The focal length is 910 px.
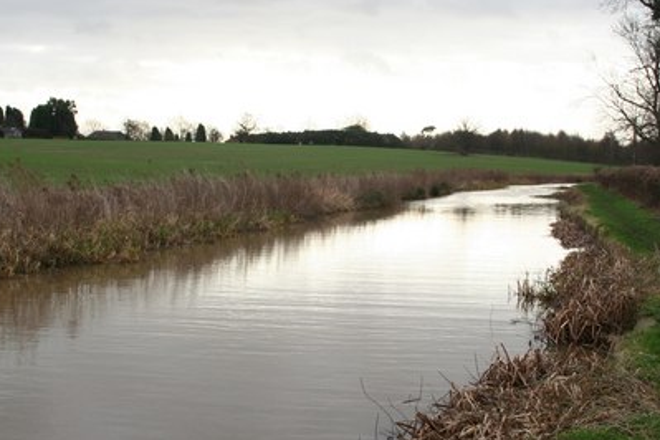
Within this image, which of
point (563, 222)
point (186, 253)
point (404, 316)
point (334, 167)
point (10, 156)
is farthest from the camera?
point (334, 167)

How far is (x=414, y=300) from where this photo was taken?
648 inches

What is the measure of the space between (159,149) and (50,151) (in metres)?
15.7

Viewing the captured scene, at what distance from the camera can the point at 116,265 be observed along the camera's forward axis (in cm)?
2033

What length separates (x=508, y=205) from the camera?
49844mm

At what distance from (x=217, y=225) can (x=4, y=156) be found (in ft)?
90.4

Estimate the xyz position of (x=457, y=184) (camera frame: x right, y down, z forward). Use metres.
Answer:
(9.94, -2.77, 72.03)

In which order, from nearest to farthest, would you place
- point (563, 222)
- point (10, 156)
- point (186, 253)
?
1. point (186, 253)
2. point (563, 222)
3. point (10, 156)

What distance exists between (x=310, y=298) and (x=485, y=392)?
8308 millimetres

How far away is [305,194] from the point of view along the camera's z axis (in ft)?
118

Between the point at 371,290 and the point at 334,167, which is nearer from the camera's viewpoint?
the point at 371,290

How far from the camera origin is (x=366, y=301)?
16182 mm

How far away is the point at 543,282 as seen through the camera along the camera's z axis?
17.4 metres

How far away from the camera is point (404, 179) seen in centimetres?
5530

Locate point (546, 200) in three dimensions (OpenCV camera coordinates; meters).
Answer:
(13.22, -1.15, 56.51)

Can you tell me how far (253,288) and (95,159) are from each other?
3750 centimetres

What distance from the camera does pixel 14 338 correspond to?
12.6 metres

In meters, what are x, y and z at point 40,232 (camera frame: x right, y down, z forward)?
(-6.17, 0.26, 19.24)

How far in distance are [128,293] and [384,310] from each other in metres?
4.84

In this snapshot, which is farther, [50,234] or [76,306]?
[50,234]

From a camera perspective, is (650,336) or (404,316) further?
(404,316)

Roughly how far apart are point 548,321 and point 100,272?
10.4 m

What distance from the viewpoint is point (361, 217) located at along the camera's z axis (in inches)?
1542
